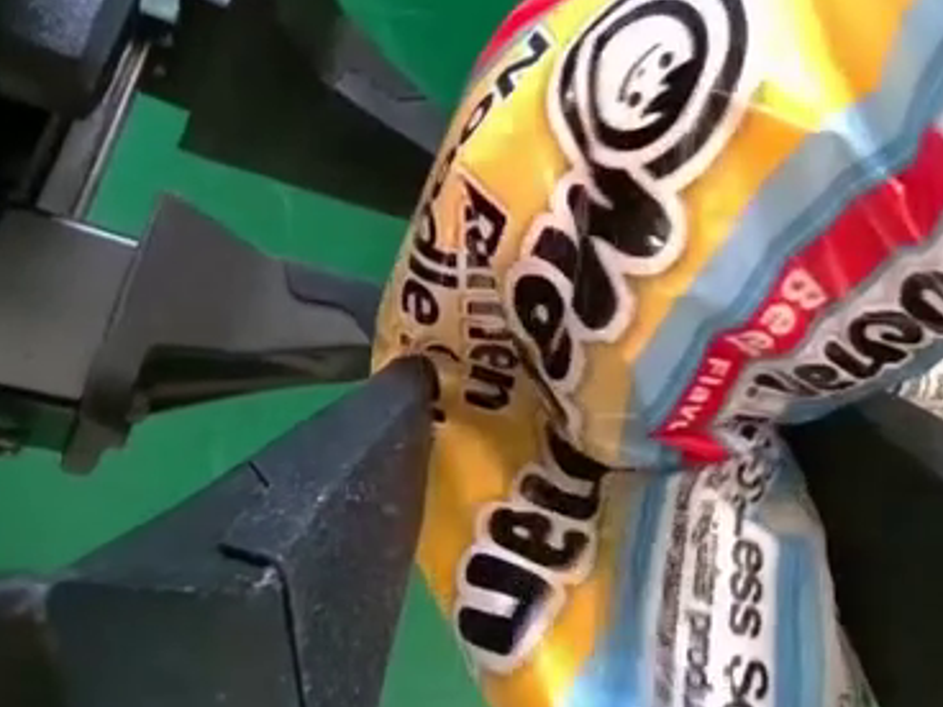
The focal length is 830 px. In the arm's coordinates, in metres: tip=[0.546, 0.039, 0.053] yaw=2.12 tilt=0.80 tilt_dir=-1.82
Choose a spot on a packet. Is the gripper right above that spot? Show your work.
Packet: pixel (800, 101)
Going straight down, the gripper lands at: (630, 409)
Error right in the image ~ 0.036 m
Error up in the image ~ 0.024 m
Image right, in the arm's axes = (cos(yaw), sin(yaw)) = (cos(2.12), sin(2.12)) = (-0.522, 0.853)
Image up, in the arm's axes = (-sin(yaw), cos(yaw)) = (-0.853, -0.522)
Move = error right * image right + error up * image up = 0.036 * (-0.522, 0.853) + 0.024 * (-0.853, -0.522) = (-0.039, 0.018) m
Goal = tip + move = (0.546, 0.039) + (-0.039, 0.018) = (0.507, 0.057) m
Length of the move = sqrt((-0.039)**2 + 0.018**2) = 0.043 m
Lined up (within 0.02 m)? 0.043 >= 0.02, so no
